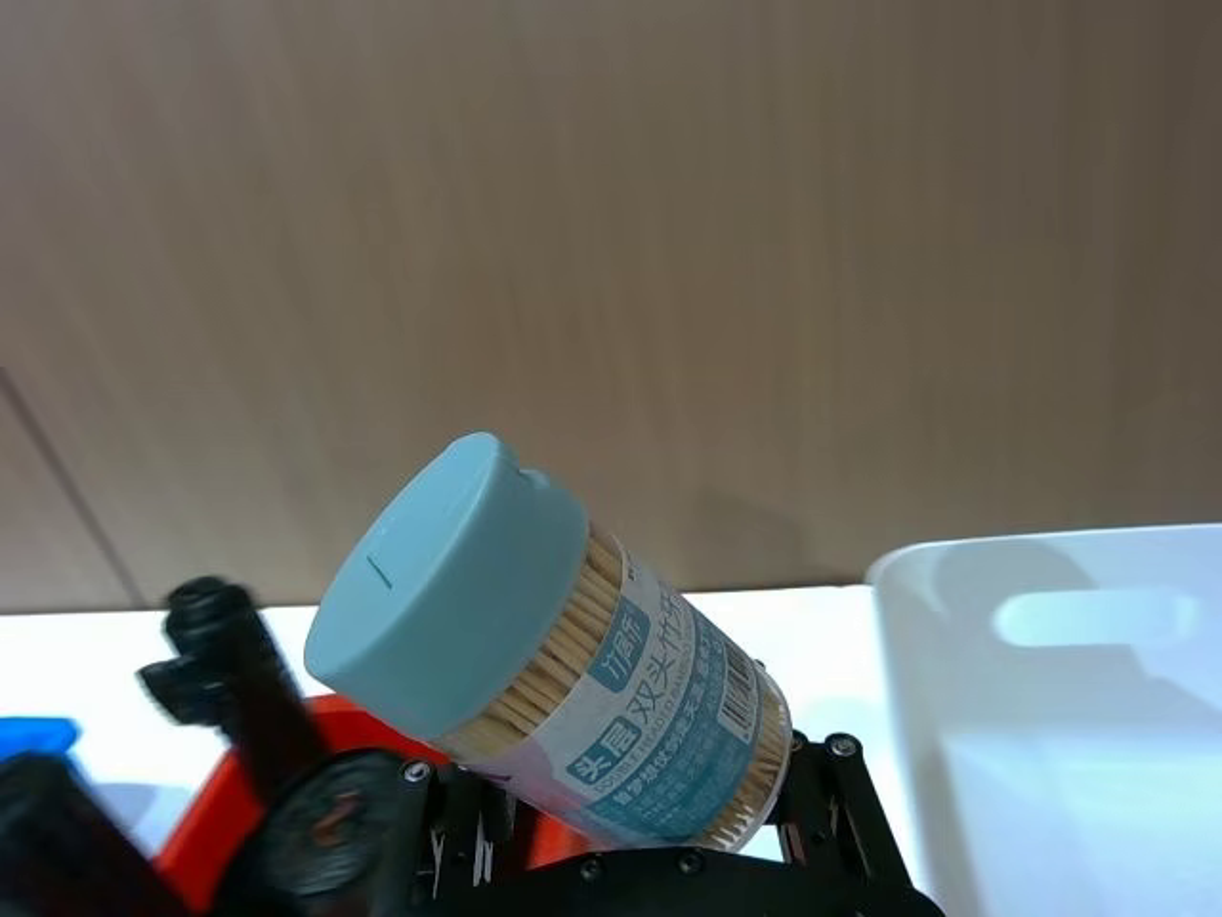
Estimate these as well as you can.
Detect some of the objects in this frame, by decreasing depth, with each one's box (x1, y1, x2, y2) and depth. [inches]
1. white plastic bin: [869, 525, 1222, 917], 13.6 in
2. red plastic container: [157, 695, 590, 911], 13.1 in
3. blue plastic object: [306, 434, 588, 739], 3.3 in

